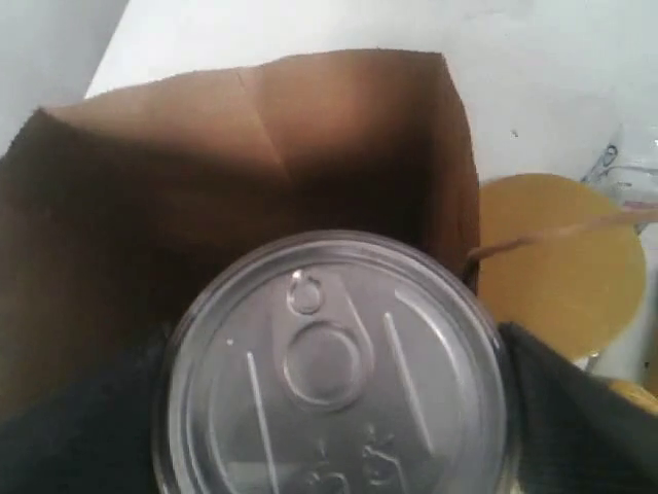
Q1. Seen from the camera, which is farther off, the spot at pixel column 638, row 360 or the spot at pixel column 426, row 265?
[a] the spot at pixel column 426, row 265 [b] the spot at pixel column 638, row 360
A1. b

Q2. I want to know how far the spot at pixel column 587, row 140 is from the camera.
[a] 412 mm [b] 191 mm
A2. a

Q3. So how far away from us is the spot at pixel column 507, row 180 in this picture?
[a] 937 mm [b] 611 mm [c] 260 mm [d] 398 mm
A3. c

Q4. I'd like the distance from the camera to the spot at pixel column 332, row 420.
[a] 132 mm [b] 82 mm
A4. b

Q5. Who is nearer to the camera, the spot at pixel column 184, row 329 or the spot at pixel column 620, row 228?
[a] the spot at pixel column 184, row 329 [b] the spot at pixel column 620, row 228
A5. a

